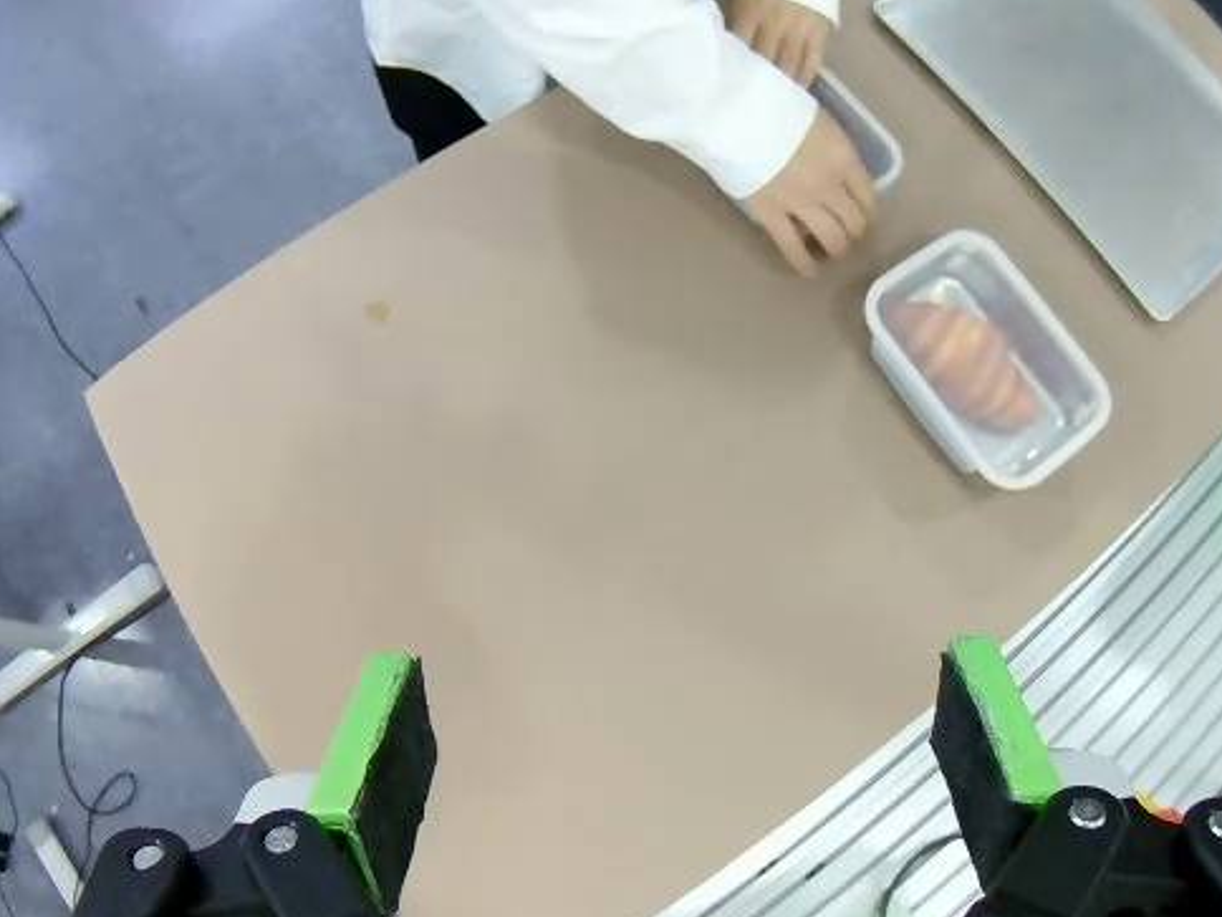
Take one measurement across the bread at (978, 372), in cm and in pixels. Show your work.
Physical span ≈ 13.0 cm
Opposite edges: (921, 302), (1023, 427)
Span in the image = √((1023 − 921)² + (427 − 302)²) = 161 px
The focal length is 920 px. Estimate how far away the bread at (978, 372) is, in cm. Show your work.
Depth = focal length × physical span / span in the image = 920 × 13.0 / 161 = 74.3 cm
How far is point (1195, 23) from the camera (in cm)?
87.5
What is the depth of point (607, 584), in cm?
65.1
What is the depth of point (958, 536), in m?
0.678
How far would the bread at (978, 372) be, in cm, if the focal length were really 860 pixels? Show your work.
Depth = focal length × physical span / span in the image = 860 × 13.0 / 161 = 69.4 cm
